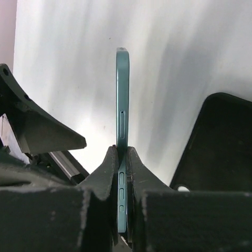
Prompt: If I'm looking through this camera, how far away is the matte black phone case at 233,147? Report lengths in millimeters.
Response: It's about 185 millimeters away.

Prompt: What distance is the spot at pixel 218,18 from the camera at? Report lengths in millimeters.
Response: Approximately 181 millimeters.

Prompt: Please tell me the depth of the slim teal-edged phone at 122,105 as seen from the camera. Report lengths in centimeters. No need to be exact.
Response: That's 13 centimeters.

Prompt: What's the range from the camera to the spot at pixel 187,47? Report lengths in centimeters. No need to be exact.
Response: Looks like 20 centimeters.

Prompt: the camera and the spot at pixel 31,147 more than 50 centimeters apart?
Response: No.

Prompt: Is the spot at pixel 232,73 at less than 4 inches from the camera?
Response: No.

